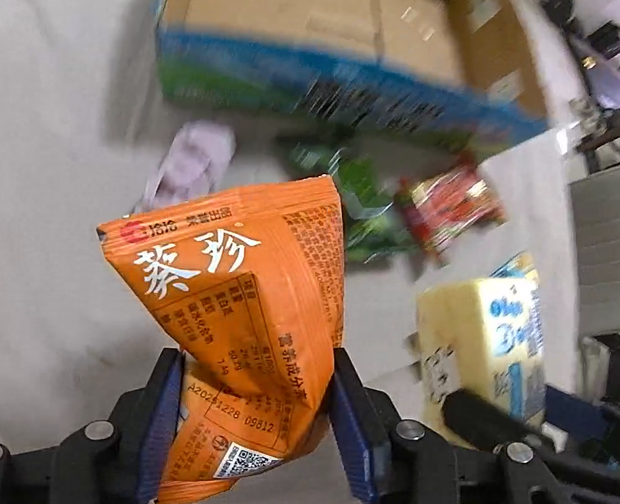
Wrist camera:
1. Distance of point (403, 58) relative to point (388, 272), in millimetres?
226mm
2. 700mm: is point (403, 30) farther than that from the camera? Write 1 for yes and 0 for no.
0
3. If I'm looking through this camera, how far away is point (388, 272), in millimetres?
316mm
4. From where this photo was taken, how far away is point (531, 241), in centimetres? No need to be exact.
39cm
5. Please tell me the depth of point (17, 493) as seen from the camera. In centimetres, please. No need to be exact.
5cm
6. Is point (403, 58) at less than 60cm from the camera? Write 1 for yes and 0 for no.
1
